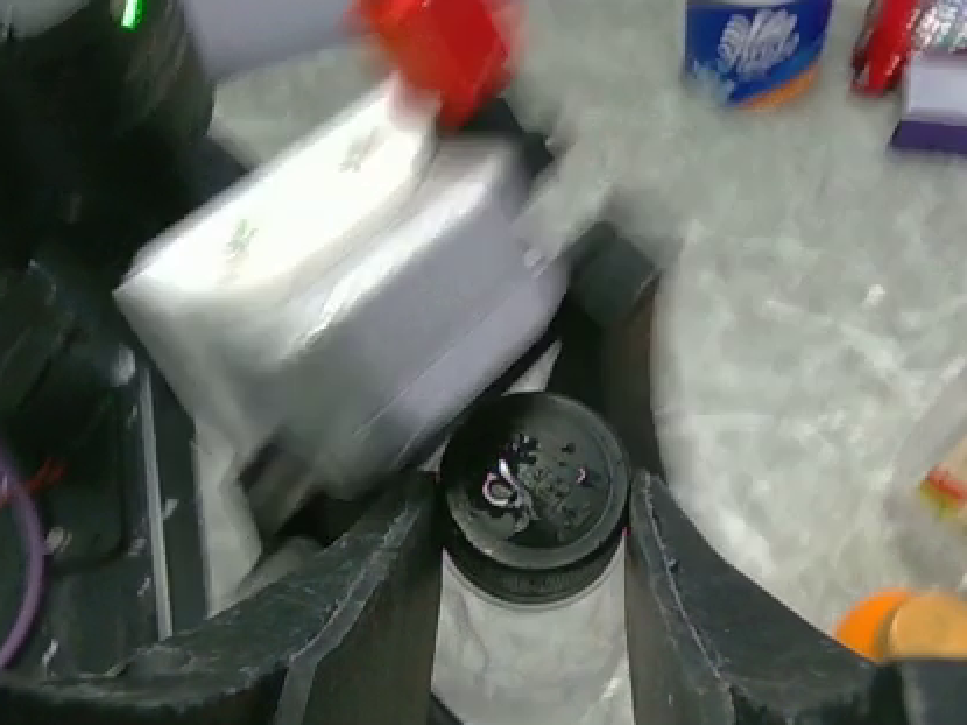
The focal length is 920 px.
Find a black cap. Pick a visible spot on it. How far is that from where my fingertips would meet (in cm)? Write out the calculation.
Where the fingertips would meet: at (531, 496), depth ≈ 14.9 cm
Black cap: at (534, 474), depth ≈ 13.8 cm
Forward = object depth - fingertip depth = 13.8 - 14.9 = -1.1 cm
Right of the fingertips ≈ 0.1 cm
Down from the fingertips ≈ -0.5 cm
Total distance = sqrt(forward^2 + right^2 + down^2) = sqrt((-1.1)^2 + 0.1^2 + (-0.5)^2) = 1.2 cm
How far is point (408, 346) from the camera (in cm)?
11.4
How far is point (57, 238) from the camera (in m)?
0.20
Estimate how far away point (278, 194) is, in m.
0.12
